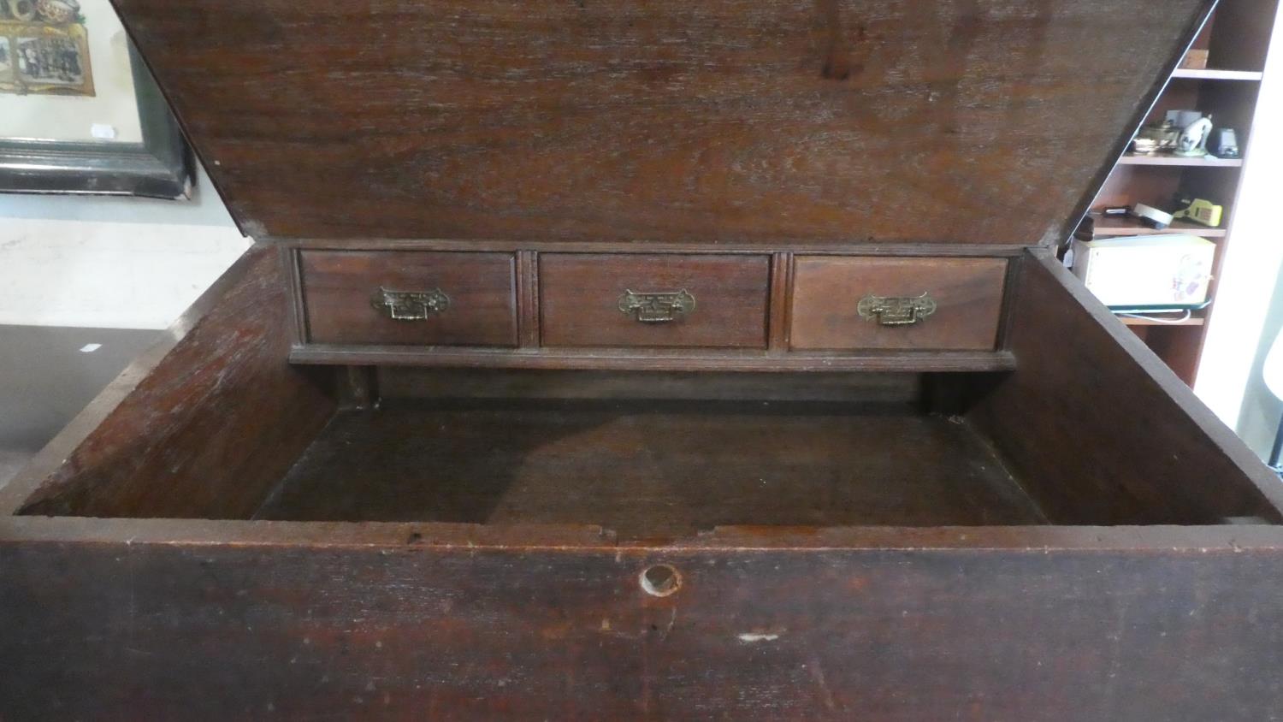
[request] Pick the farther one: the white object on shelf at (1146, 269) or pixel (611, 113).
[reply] the white object on shelf at (1146, 269)
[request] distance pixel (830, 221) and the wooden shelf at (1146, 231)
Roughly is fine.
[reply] about 1.2 m
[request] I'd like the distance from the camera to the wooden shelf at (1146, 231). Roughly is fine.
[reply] about 2.4 m
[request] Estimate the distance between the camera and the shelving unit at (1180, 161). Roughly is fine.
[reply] about 2.3 m
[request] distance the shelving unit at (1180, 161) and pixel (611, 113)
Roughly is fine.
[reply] about 1.5 m
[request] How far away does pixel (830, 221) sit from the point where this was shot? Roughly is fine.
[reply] about 1.6 m
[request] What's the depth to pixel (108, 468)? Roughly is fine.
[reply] about 1.3 m
